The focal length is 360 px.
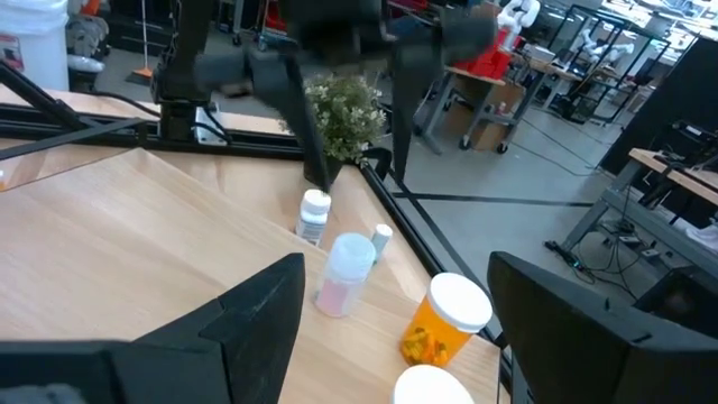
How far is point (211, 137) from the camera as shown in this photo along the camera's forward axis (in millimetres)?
667

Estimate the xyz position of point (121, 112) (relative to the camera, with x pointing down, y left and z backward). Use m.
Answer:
(-0.170, 0.446, -0.672)

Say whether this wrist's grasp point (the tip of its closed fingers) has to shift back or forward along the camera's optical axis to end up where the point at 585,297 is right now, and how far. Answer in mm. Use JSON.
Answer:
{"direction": "back", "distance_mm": 36}

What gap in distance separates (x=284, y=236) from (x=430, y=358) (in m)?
0.165

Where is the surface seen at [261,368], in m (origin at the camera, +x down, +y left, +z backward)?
(0.034, 0.020, -0.074)

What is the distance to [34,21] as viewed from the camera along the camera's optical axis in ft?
5.530

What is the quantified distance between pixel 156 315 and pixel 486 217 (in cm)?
257.5

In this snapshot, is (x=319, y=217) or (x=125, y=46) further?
(x=125, y=46)

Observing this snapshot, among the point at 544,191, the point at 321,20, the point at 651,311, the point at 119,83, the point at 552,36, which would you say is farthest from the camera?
the point at 552,36

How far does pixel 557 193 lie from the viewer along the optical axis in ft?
11.211

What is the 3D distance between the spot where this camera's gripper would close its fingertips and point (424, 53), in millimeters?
152

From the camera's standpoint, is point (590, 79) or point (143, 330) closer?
point (143, 330)

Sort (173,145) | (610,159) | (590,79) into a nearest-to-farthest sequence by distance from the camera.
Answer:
(173,145), (610,159), (590,79)

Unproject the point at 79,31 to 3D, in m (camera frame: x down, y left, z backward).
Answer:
(-1.075, 1.761, -2.245)

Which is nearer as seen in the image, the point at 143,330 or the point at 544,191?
the point at 143,330

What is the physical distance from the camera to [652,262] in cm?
223.7

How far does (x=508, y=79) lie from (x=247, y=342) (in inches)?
148.17

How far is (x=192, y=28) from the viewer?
20.21 inches

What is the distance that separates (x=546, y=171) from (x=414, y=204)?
2182 mm

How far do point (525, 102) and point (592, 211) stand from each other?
1573mm

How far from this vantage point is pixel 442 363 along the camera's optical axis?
0.262m

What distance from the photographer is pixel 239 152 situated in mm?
683

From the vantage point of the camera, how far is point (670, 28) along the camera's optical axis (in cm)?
463.9

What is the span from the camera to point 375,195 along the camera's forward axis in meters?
0.735

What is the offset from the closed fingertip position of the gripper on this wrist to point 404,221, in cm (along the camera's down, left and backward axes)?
(1.4, -6.9, -55.4)

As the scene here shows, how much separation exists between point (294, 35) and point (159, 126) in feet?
1.746

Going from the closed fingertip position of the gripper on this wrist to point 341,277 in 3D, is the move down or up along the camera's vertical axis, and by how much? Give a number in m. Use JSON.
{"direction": "down", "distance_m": 0.034}
